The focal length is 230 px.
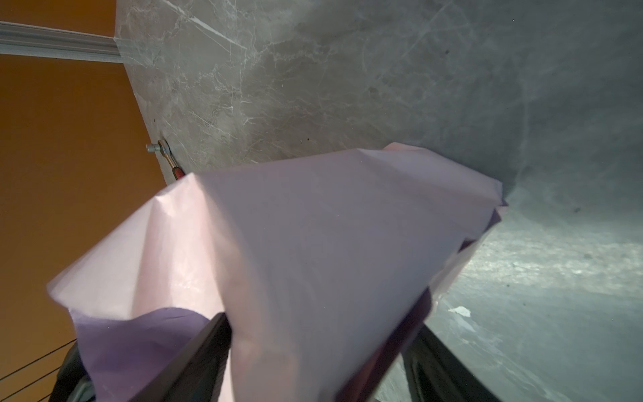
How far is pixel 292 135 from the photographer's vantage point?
22.5 centimetres

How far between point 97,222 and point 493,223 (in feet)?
2.474

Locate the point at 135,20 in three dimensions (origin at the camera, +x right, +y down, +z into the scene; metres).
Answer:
(-0.348, -0.316, 0.437)

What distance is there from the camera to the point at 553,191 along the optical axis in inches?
4.37

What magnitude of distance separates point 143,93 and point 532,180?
69.3 centimetres

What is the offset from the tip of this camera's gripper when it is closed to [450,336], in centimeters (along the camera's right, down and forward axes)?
(10.2, 4.8, 7.3)

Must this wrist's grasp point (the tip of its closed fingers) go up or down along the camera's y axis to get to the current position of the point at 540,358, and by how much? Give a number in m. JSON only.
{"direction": "down", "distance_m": 0.040}

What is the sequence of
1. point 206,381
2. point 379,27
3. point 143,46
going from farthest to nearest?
point 143,46
point 379,27
point 206,381

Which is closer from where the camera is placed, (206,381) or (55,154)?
(206,381)

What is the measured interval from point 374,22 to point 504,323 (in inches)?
7.74

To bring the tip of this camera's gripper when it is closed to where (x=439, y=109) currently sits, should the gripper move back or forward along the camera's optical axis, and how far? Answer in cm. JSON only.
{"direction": "forward", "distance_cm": 4.0}

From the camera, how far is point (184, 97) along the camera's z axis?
0.377 m

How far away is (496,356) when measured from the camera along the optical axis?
0.149m

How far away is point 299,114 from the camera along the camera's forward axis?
0.212 m

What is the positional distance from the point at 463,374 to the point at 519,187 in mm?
102

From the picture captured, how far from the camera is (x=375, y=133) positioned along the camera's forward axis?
0.543ft

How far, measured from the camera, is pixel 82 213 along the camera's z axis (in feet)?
1.742

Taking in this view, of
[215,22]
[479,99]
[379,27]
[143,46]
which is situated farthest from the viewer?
[143,46]

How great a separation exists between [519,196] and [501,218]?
0.014 meters

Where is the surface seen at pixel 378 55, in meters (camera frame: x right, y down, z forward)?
(0.043, -0.087, 0.150)

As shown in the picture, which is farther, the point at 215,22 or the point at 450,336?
the point at 215,22

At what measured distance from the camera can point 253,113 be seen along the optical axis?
25.8 centimetres

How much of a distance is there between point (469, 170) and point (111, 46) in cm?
85.7

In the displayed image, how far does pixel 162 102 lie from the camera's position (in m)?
0.451

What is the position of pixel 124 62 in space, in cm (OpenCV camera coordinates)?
(-47.5, -30.9, 56.4)

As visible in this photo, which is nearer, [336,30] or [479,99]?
[479,99]

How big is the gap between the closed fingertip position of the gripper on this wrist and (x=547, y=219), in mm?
128
